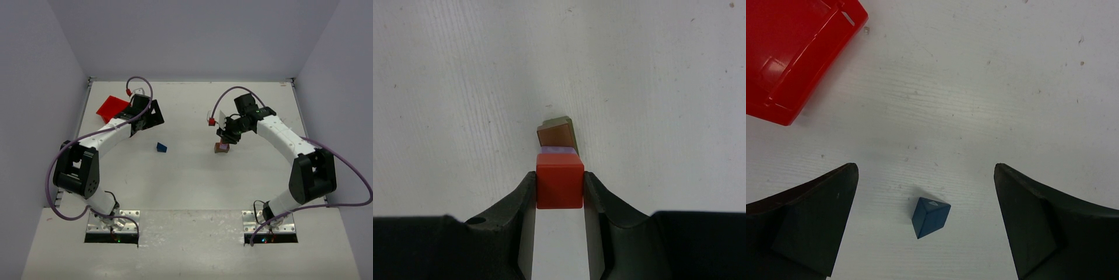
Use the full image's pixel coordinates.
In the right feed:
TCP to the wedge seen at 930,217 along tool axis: 15 millimeters
